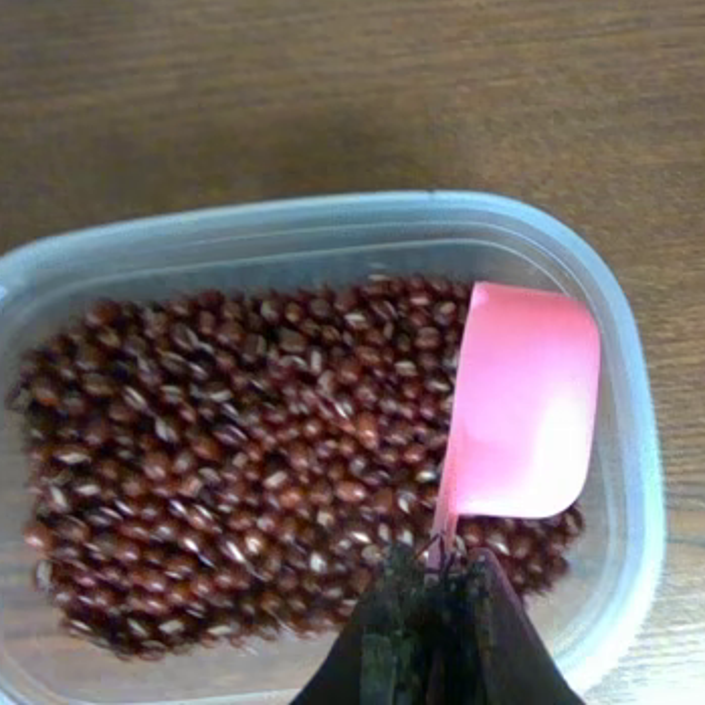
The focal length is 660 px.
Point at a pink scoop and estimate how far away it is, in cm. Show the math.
Position in the image: (518, 459)
Edges: (507, 517), (541, 291)
Apparent size = √((541 - 507)² + (517 - 291)²) = 229 px
True size ≈ 4.1 cm
Depth = focal length × true size / apparent size = 660 × 4.1 / 229 = 11.8 cm
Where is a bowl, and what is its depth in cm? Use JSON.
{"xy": [287, 243], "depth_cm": 15.3}
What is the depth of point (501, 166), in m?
0.23
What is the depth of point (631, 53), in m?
0.23
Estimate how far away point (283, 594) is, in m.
0.17
